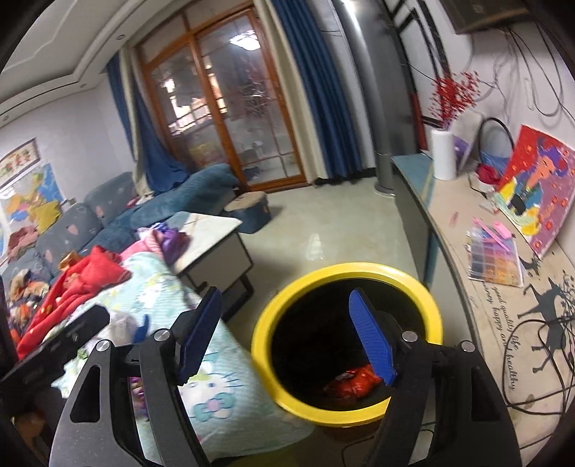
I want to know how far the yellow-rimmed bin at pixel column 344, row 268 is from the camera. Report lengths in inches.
Roughly 15.0 inches
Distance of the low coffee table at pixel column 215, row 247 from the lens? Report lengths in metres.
Roughly 0.877 metres
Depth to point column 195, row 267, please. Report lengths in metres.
Roughly 0.819 metres
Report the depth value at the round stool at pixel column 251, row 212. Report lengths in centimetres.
Roughly 163.0 centimetres
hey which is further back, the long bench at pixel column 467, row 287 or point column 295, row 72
Point column 295, row 72
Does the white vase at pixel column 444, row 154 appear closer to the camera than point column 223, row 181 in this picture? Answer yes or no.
Yes
